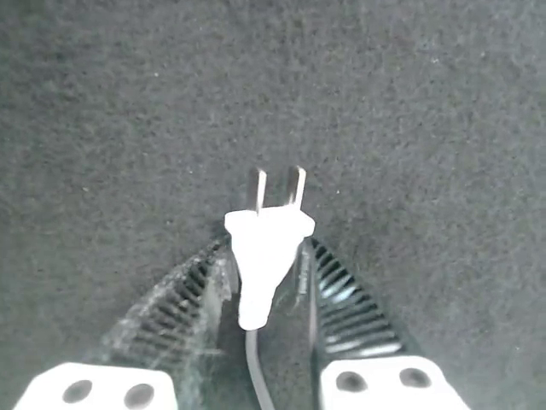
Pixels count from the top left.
The distance from the camera to the white plug seen at x=265, y=240 is 11.2 centimeters.
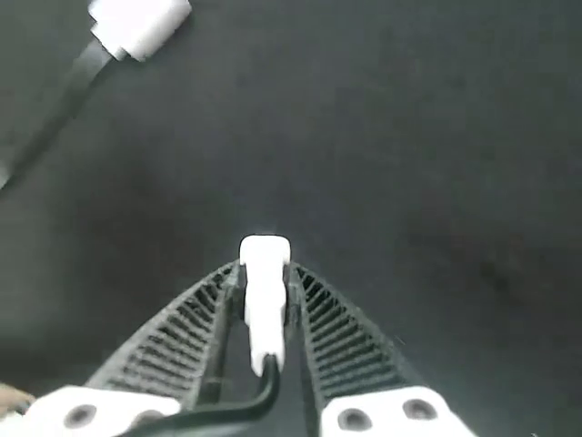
The distance from the camera to the small white plug seen at x=265, y=301 is 11.9 centimeters.
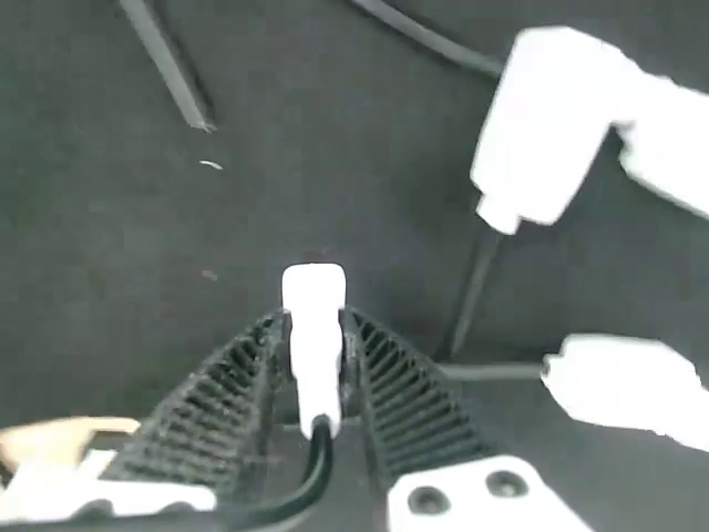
The distance from the camera to the small white plug seen at x=312, y=306 is 12.6 centimeters.
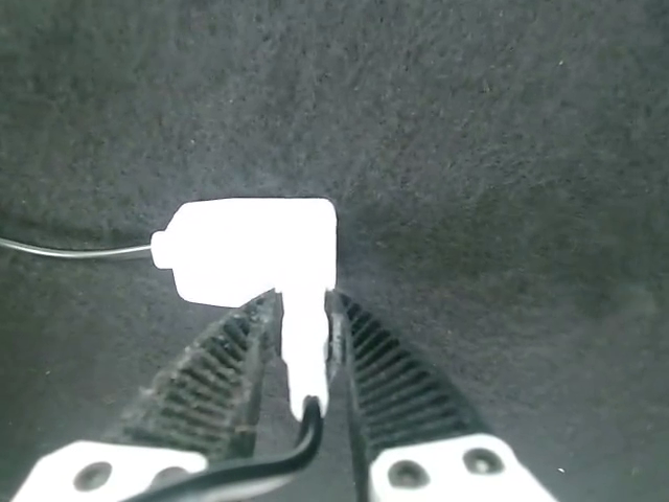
The distance from the camera to the white L-shaped plug seen at x=257, y=251 is 14.0 centimeters.
